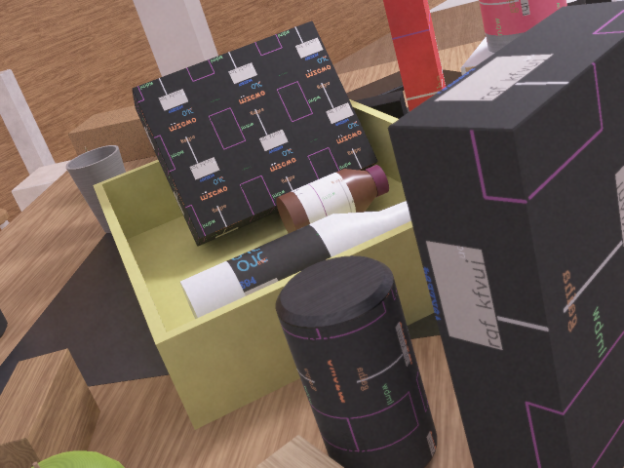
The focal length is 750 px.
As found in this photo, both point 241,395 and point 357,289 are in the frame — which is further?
point 241,395

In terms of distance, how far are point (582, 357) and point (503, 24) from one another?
32.9cm

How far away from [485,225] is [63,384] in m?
0.350

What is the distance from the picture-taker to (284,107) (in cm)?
76.6

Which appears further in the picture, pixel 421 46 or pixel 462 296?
pixel 421 46

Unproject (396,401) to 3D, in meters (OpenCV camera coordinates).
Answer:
(0.045, 0.090, 0.403)

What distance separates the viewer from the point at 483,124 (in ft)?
0.950

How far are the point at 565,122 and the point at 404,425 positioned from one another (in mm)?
192

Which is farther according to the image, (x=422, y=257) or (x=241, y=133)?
(x=241, y=133)

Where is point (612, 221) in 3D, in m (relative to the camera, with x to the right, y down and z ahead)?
(0.140, -0.006, 0.348)

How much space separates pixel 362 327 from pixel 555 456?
0.360 ft

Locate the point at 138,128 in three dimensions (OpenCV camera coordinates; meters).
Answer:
(-0.260, -0.159, 1.127)

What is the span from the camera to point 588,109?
0.317 m

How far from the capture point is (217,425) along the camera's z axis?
1.716 ft

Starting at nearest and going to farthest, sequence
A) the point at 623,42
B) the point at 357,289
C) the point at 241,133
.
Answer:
the point at 623,42 → the point at 357,289 → the point at 241,133

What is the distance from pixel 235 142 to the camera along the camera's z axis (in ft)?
2.467

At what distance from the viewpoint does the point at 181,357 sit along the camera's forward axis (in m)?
0.503

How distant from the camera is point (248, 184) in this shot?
2.454 ft

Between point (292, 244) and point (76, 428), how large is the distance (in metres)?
0.211

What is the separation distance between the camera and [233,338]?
51.3 centimetres

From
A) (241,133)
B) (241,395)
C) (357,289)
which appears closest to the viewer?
(357,289)

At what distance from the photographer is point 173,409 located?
0.554 m

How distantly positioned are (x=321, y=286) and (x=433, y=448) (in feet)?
0.394
